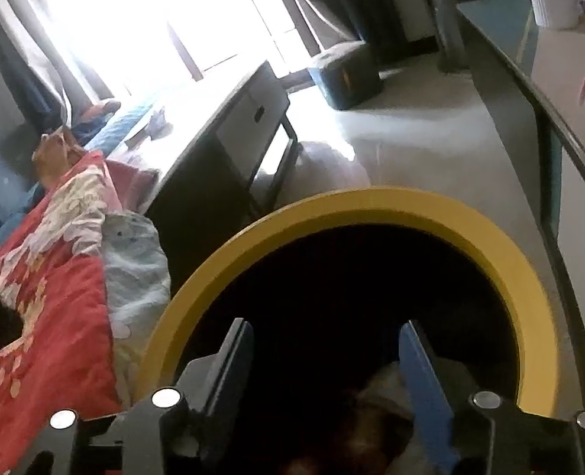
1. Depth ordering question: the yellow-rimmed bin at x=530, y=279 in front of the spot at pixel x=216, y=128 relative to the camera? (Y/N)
Y.
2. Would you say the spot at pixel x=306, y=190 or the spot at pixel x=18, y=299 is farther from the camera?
The spot at pixel x=306, y=190.
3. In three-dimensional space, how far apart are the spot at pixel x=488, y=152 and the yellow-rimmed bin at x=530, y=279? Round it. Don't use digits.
Ninety-nine centimetres.
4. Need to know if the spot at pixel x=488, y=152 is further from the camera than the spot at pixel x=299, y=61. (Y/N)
N.
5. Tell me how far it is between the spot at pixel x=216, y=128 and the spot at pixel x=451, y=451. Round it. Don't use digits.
One hundred five centimetres.
